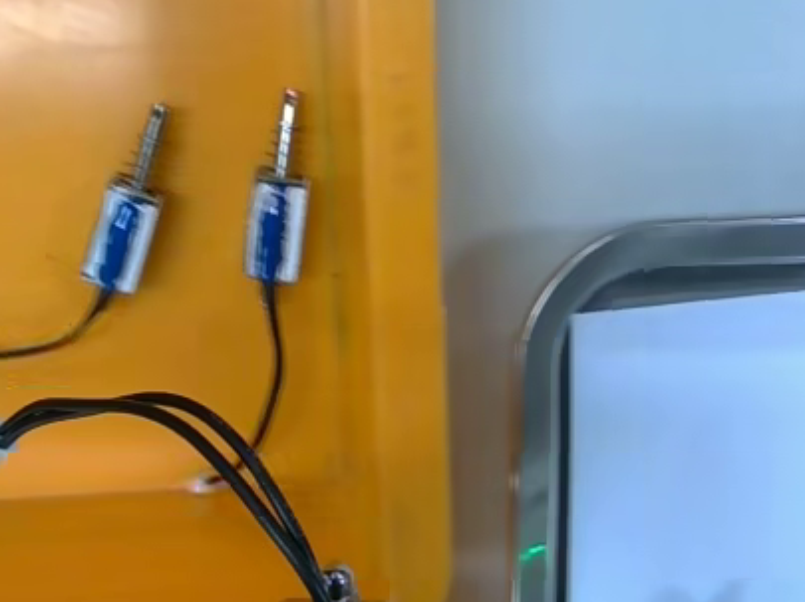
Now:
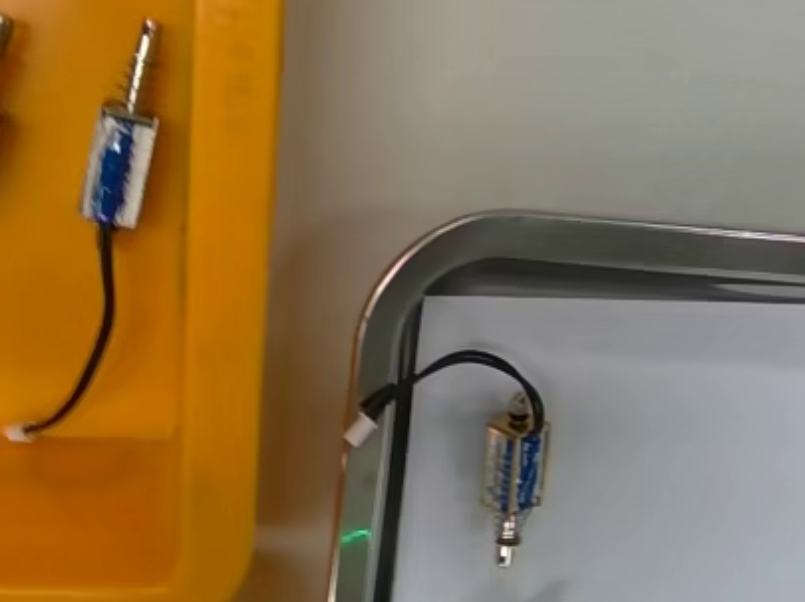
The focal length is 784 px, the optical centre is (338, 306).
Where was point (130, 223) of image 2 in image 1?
[290, 277]
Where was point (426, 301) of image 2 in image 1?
[575, 318]
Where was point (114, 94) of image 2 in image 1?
[264, 161]
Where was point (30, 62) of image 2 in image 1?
[187, 142]
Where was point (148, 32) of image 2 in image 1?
[290, 101]
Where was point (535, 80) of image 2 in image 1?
[656, 94]
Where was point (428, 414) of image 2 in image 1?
[585, 428]
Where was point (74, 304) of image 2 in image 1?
[242, 359]
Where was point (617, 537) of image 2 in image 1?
[789, 534]
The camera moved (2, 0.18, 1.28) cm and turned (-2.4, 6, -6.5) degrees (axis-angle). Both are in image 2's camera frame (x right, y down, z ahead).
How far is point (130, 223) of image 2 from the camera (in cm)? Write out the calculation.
In image 1: (290, 277)
Lens distortion: small
With the camera's turn undone = (290, 277) rotated by (2.4, -6, 6.5) degrees = (212, 234)
Parallax in x = 212 - 130 = 82 px
Pixels from centre = 212 - 338 = -126 px
Depth = (focal length * move right - pixels from centre * move ahead) / parallax = (784 * 2 - (-126) * 1.28) / 82 = (1568 - (-161.28)) / 82 = 1729.28 / 82 = 21.1 cm
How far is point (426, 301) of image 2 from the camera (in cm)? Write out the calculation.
In image 1: (575, 318)
Lens distortion: small
With the camera's turn undone = (575, 318) rotated by (2.4, -6, 6.5) degrees = (487, 307)
Parallax in x = 487 - 426 = 61 px
Pixels from centre = 487 - 338 = 149 px
Depth = (focal length * move right - pixels from centre * move ahead) / parallax = (784 * 2 - 149 * 1.28) / 61 = (1568 - 190.72) / 61 = 1377.28 / 61 = 22.6 cm
